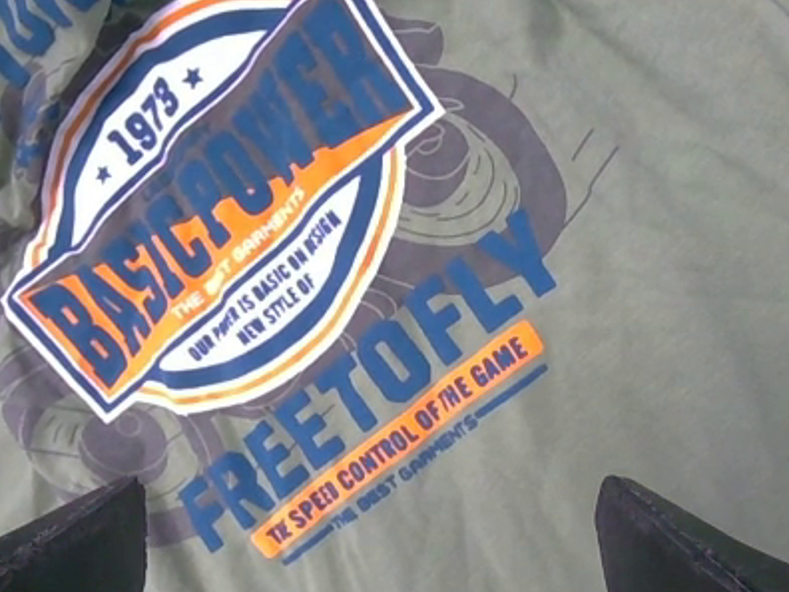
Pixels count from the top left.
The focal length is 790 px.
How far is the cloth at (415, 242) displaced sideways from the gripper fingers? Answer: right 1.0 cm
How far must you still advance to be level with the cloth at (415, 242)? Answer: 12.4 cm
